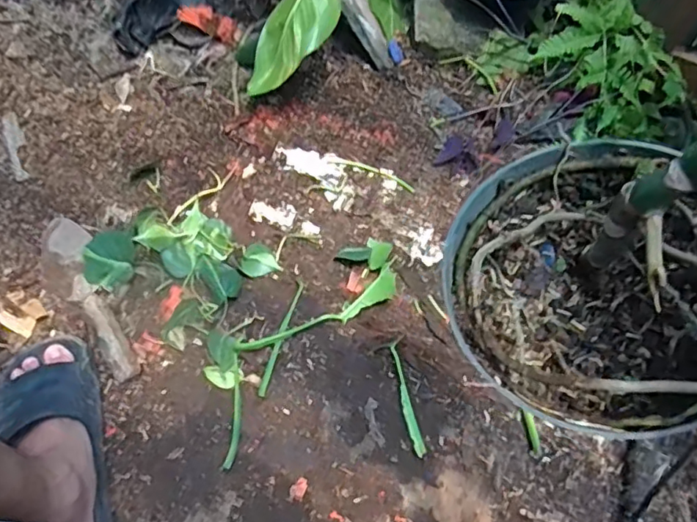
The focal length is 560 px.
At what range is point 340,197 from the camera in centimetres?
85.2

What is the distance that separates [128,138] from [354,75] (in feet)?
1.26

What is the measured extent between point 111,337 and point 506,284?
0.55 meters

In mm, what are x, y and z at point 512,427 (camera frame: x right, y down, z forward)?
(211, 214, 723)

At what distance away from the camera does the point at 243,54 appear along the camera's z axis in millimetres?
929

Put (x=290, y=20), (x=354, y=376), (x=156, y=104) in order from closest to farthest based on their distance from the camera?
(x=354, y=376)
(x=290, y=20)
(x=156, y=104)

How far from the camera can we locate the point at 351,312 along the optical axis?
2.508 ft

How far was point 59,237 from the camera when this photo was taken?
80.3cm

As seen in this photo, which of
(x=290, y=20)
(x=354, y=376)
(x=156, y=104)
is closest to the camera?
(x=354, y=376)

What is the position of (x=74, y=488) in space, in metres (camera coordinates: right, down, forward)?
(-0.267, 0.222, 0.554)

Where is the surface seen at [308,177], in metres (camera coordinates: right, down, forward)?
(-0.061, -0.129, 0.863)

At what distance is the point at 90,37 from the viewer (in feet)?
3.19

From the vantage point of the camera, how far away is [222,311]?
0.76 m

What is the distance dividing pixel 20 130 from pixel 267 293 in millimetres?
482

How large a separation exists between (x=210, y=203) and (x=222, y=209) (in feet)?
0.06

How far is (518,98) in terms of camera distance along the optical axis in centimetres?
94.0

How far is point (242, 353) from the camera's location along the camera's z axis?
735 millimetres

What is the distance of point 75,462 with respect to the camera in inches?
23.10

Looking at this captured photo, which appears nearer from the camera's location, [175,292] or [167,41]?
[175,292]

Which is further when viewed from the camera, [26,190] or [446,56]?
[446,56]

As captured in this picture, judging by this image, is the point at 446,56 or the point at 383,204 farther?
the point at 446,56

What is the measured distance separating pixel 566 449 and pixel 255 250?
0.49 metres

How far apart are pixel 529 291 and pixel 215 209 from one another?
59.5 cm
